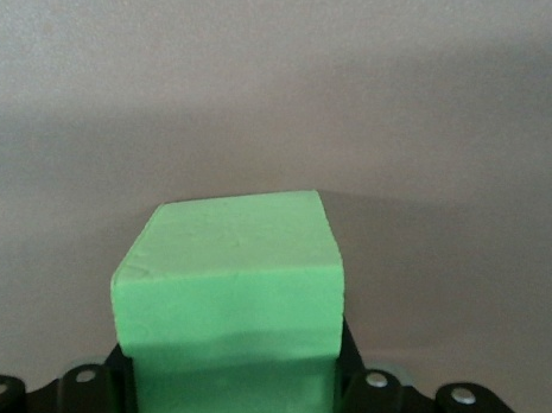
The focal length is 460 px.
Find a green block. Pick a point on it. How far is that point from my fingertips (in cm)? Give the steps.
Where the fingertips would meet: at (241, 348), depth ≈ 16.4 cm
Green block: at (228, 283), depth ≈ 11.3 cm
Ahead = object depth − fingertip depth = 11.3 − 16.4 = -5.1 cm
Right of the fingertips ≈ 0.0 cm
Down from the fingertips ≈ -3.6 cm
Total distance = √(ahead² + right² + down²) = √((-5.1)² + 0.0² + (-3.6)²) = 6.2 cm
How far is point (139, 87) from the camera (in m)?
0.159
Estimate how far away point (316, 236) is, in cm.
13.0
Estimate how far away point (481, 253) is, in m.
0.174
